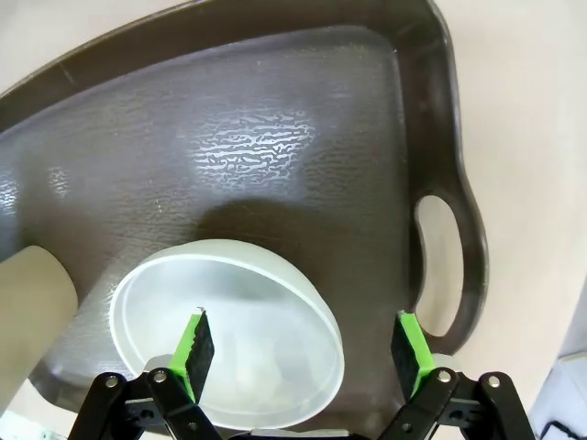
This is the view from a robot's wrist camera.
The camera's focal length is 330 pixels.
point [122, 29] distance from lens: 11.4 centimetres.
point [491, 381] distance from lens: 8.1 centimetres.
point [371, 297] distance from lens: 18.6 centimetres.
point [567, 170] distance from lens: 14.6 centimetres.
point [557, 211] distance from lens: 15.6 centimetres.
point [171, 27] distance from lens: 12.0 centimetres.
